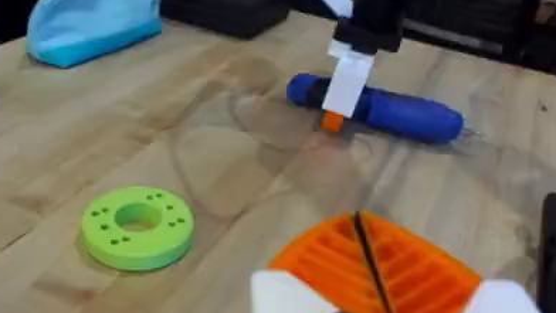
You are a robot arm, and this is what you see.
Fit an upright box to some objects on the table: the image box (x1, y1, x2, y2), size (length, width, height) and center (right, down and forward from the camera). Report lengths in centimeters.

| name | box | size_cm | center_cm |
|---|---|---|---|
| green plastic ring | [79, 187, 194, 271] | [8.6, 7.8, 2.0] | [-11.2, 6.0, 40.2] |

